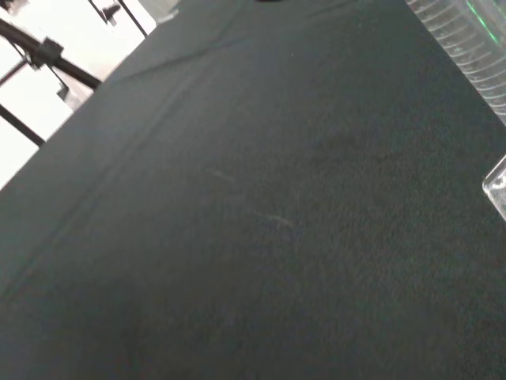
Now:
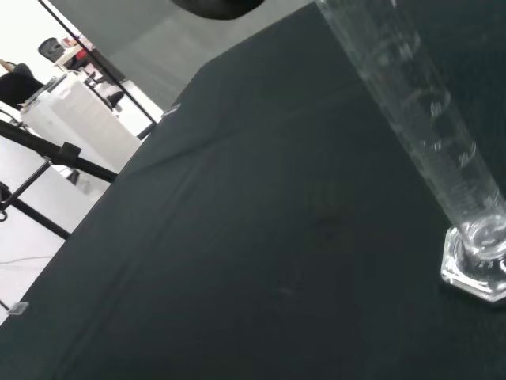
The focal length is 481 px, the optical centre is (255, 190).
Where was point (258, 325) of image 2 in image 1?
[241, 254]
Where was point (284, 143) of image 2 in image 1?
[292, 56]
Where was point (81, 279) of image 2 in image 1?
[50, 187]
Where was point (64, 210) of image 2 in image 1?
[49, 124]
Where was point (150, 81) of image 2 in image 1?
out of view
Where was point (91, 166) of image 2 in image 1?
[74, 68]
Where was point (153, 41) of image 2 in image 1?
out of view
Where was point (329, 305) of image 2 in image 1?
[329, 238]
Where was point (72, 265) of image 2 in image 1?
[42, 172]
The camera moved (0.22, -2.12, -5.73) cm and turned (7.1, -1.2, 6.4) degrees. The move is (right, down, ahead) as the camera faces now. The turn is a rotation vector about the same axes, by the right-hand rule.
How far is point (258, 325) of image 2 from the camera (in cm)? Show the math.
Match in image 1: (241, 254)
Lens distortion: small
With the camera's turn undone = (241, 254) rotated by (-7.1, 1.2, -6.4) degrees = (262, 316)
Parallax in y = 316 - 325 = -9 px, too small to triangulate
Depth by eye ≈ 33.6 cm
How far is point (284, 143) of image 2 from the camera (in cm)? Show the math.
Match in image 1: (292, 56)
Lens distortion: small
With the camera's turn undone = (292, 56) rotated by (-7.1, 1.2, -6.4) degrees = (289, 114)
Parallax in y = 114 - 143 = -29 px
Pixels from centre = 114 - 190 = -76 px
Depth = (focal length · move down - pixels from centre · move ahead) / parallax = (481 · (-2.12) - (-76) · (-5.73)) / (-29) = (-1019.72 - 435.48) / (-29) = -1455.2 / (-29) = 50.2 cm
